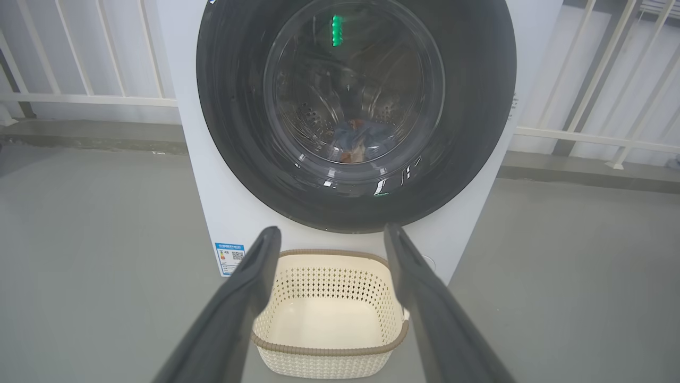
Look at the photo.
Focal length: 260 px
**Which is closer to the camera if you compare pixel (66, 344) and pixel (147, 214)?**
pixel (66, 344)

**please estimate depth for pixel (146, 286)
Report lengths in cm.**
60.1 centimetres

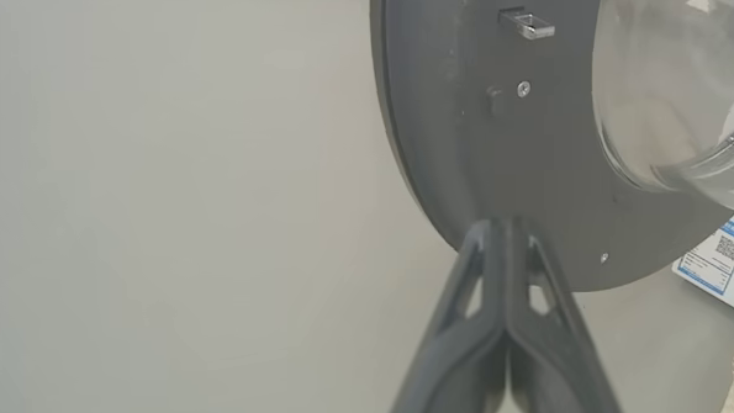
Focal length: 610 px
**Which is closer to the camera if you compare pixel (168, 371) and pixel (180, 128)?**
pixel (168, 371)

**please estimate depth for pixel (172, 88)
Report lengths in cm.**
110.0 centimetres

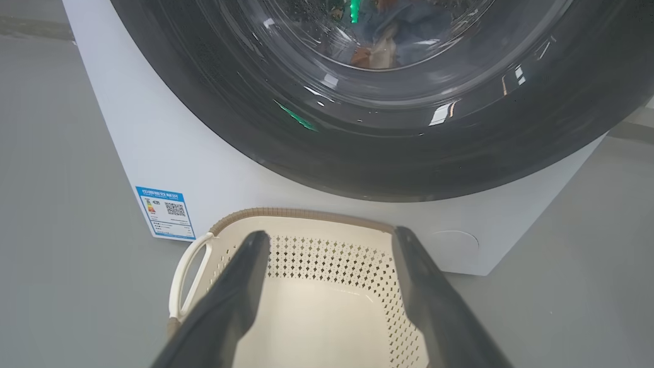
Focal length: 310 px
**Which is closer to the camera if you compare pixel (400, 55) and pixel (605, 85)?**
pixel (605, 85)

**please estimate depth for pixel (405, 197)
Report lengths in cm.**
34.9 centimetres

